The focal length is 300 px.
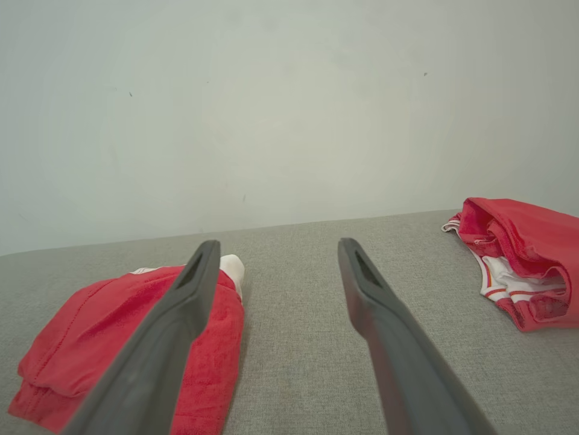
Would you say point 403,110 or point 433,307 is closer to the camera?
point 433,307

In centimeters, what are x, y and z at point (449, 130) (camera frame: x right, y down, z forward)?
(31.6, -17.2, 58.9)

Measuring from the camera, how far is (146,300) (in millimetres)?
238

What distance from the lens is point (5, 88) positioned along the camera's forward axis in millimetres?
619

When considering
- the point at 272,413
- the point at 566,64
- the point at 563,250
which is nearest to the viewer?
the point at 272,413

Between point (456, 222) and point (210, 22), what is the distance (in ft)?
1.77

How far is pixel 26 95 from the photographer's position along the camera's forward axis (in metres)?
0.62

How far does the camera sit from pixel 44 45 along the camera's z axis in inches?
22.98

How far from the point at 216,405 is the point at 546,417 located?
0.716 ft

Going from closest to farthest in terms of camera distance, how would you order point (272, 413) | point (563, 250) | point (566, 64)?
point (272, 413)
point (563, 250)
point (566, 64)

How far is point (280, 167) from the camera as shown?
2.101 feet

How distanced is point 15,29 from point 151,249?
0.54 metres

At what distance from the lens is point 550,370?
0.20 meters

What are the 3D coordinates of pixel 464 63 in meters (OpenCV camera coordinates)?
(0.320, -0.281, 0.547)

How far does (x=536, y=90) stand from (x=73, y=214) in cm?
103.9

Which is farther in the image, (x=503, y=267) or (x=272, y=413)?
(x=503, y=267)

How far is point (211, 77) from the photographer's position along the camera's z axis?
0.59m

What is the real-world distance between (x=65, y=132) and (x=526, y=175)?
994mm

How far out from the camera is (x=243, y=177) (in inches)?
25.75

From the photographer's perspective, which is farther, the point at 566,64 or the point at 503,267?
the point at 566,64

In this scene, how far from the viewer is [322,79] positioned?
22.63 inches

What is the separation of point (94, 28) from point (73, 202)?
381 millimetres

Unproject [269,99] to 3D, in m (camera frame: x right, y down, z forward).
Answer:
(-0.039, -0.231, 0.594)
